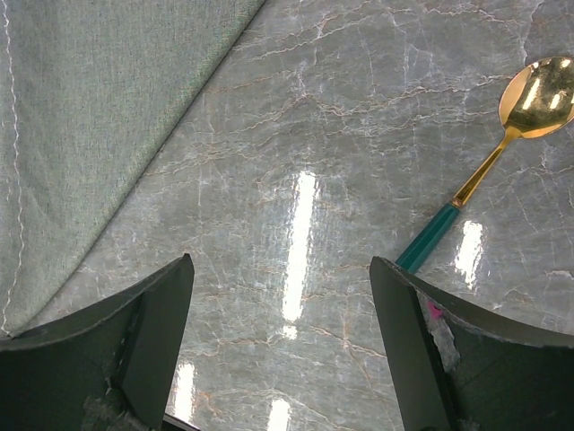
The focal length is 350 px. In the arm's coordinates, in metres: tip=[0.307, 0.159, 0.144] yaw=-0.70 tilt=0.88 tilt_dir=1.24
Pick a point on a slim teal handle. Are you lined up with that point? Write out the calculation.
Slim teal handle: at (421, 247)
Going straight down, the gripper lands at: (351, 233)
Error right in the image ≈ 0.052 m
Error up in the image ≈ -0.007 m
Image right, in the arm's axes = (cos(yaw), sin(yaw)) = (cos(-0.70), sin(-0.70)) = (0.765, -0.644)
Image up, in the arm's axes = (-sin(yaw), cos(yaw)) = (0.644, 0.765)
Move = error right × image right + error up × image up = 0.052 × (0.765, -0.644) + (-0.007) × (0.644, 0.765) = (0.035, -0.039) m
New position = tip + move = (0.307, 0.159) + (0.035, -0.039) = (0.342, 0.120) m
Distance to move = √(0.035² + (-0.039)²) = 0.052 m
Lined up (within 0.02 m)? 0.052 ≥ 0.02, so no
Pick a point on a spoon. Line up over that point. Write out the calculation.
Spoon: at (536, 102)
Going straight down, the gripper lands at: (351, 233)
Error right in the image ≈ 0.112 m
Error up in the image ≈ 0.080 m
Image right, in the arm's axes = (cos(yaw), sin(yaw)) = (cos(-0.70), sin(-0.70)) = (0.765, -0.644)
Image up, in the arm's axes = (-sin(yaw), cos(yaw)) = (0.644, 0.765)
Move = error right × image right + error up × image up = 0.112 × (0.765, -0.644) + 0.080 × (0.644, 0.765) = (0.137, -0.011) m
New position = tip + move = (0.307, 0.159) + (0.137, -0.011) = (0.444, 0.148) m
Distance to move = √(0.137² + (-0.011)²) = 0.137 m
Lined up before the move (within 0.02 m)? 0.137 ≥ 0.02, so no
